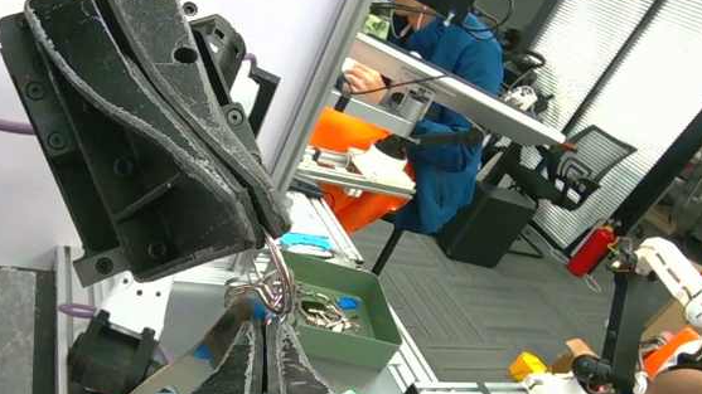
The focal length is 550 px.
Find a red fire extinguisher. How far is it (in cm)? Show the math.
Position in the image: (589, 254)
Edges: (574, 274), (613, 223)
Size in the image = sqrt((613 - 574)^2 + (274 - 223)^2) = 64 px
Real size ≈ 42.0 cm
Depth = focal length * real size / size in the image = 550 * 42.0 / 64 = 360.9 cm
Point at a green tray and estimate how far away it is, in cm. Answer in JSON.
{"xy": [366, 346], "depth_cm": 83.2}
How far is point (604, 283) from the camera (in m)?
3.809
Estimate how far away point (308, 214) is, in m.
1.192
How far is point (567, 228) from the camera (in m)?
3.942
